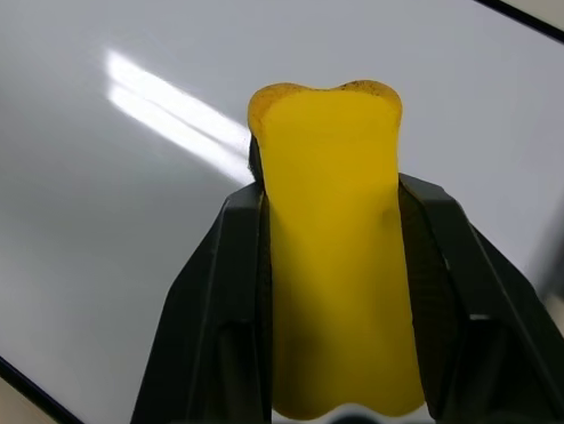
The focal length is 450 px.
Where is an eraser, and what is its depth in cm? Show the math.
Pixel: (331, 247)
Endpoints: (323, 89), (347, 402)
Size in the image = √((347 − 323)² + (402 − 89)²) = 314 px
True size ≈ 6.2 cm
Depth = focal length × true size / size in the image = 450 × 6.2 / 314 = 8.9 cm
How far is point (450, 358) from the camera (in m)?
0.066
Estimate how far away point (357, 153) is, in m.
0.093
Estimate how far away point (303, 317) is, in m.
0.086
